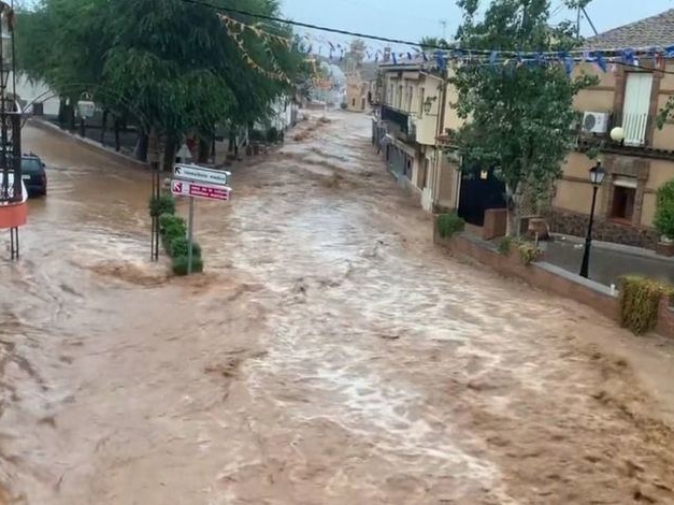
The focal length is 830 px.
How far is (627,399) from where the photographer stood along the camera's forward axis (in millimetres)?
12005

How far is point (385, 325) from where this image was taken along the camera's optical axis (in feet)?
51.4

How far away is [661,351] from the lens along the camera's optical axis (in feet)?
45.9

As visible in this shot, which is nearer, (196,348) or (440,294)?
(196,348)

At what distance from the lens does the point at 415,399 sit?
472 inches

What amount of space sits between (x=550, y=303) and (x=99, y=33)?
23.0 metres

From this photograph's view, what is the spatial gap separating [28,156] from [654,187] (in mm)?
19333

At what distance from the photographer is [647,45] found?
23.4 metres

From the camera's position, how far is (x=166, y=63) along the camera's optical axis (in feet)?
105

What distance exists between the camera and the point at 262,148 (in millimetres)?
49440

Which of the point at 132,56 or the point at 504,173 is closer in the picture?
the point at 504,173

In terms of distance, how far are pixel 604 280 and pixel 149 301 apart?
1013cm

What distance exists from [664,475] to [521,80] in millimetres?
12459

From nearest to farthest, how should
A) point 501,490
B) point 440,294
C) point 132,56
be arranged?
point 501,490, point 440,294, point 132,56

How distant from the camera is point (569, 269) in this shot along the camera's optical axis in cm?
1998

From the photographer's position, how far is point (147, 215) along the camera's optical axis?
26.4 meters

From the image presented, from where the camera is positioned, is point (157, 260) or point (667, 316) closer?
point (667, 316)

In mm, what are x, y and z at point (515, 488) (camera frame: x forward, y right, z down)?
(9424, 2051, 2713)

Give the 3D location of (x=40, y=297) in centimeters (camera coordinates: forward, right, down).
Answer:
(1660, -584, 88)

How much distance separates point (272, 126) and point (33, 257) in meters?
37.6

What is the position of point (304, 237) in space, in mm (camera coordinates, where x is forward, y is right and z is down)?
(24271, -939, -425)

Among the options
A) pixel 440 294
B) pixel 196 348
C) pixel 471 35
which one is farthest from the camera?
pixel 471 35

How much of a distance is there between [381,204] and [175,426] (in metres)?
22.1
